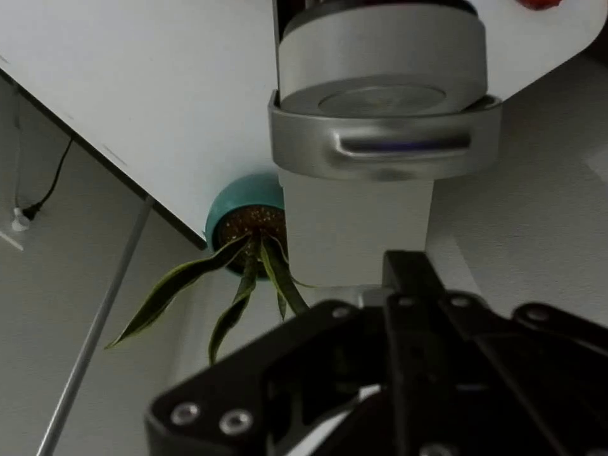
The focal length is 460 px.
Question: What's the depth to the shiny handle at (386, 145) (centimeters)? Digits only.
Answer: 17.9

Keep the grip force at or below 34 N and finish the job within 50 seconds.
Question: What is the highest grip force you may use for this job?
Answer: 34 N

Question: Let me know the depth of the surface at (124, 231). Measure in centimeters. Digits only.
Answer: 115.1

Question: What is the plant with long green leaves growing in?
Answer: A teal pot

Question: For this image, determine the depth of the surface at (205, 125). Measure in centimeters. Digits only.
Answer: 62.9

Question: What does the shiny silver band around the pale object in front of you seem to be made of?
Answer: Metal, or metal-look plastic

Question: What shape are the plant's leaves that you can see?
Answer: Long, narrow and pointed

